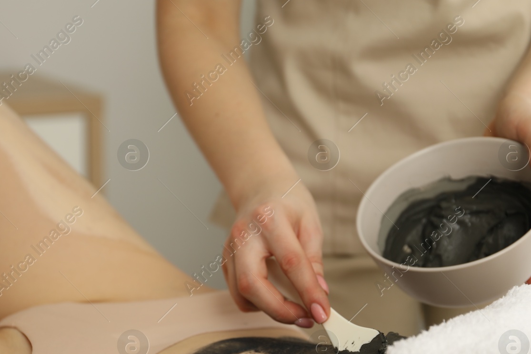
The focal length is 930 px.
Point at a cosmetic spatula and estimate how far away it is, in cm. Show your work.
Pixel: (354, 338)
Edges: (324, 321), (382, 352)
Span in the image = √((382 − 324)² + (352 − 321)²) = 66 px
Actual span ≈ 4.5 cm
Distance = focal length × actual span ÷ span in the image = 930 × 4.5 ÷ 66 = 63.4 cm
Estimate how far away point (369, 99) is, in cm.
87.6
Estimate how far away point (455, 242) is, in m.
0.752
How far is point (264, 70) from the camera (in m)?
0.951
